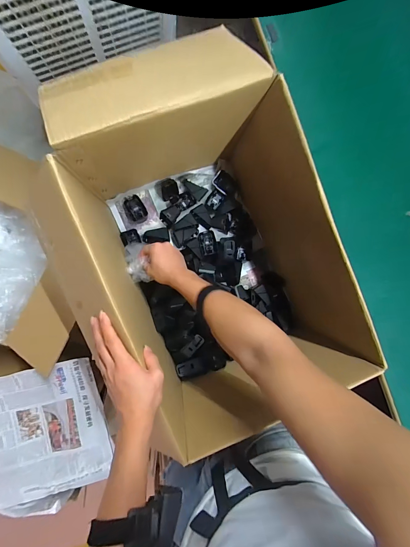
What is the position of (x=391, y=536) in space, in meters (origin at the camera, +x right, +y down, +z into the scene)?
(0.108, 0.153, 0.160)

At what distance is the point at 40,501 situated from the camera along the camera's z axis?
834 mm

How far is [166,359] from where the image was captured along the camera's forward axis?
2.305 feet

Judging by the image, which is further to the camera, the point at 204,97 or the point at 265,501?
the point at 204,97

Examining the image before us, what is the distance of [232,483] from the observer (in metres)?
0.444

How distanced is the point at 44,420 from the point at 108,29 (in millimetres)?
1043

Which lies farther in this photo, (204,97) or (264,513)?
(204,97)

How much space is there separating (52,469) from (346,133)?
1270 mm

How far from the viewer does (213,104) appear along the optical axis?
422mm

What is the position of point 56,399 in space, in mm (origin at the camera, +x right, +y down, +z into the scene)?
(-447, 378, 829)

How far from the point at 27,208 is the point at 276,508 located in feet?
3.473

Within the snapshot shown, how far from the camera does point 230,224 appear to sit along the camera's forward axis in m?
0.783

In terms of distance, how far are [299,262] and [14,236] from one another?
0.843 m

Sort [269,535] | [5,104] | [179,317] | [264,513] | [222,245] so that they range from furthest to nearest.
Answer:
1. [5,104]
2. [222,245]
3. [179,317]
4. [264,513]
5. [269,535]

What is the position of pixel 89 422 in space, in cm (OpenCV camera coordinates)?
(-35.1, 45.3, 83.5)

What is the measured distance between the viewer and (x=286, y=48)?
0.716 m

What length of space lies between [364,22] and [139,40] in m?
0.511

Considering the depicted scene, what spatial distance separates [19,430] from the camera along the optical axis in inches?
32.23

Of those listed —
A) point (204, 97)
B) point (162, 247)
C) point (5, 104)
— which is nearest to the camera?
point (204, 97)

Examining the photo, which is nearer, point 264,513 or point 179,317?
point 264,513

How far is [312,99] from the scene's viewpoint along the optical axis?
0.746 metres

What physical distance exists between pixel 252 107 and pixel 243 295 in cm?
44.7

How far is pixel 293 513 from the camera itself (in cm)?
32.9
